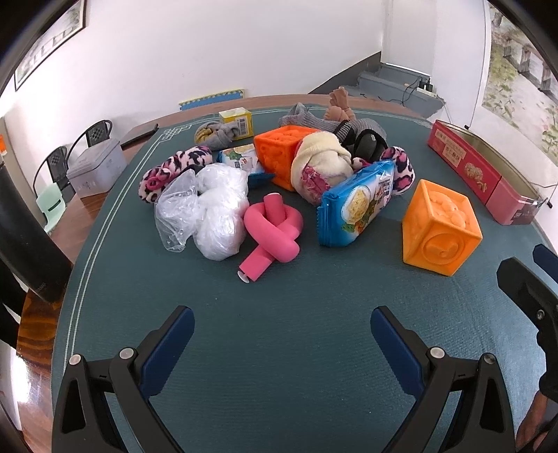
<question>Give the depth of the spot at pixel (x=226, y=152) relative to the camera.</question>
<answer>23.4 cm</answer>
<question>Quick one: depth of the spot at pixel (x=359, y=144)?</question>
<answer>21.4 cm</answer>
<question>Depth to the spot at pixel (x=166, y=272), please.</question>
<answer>15.9 cm</answer>
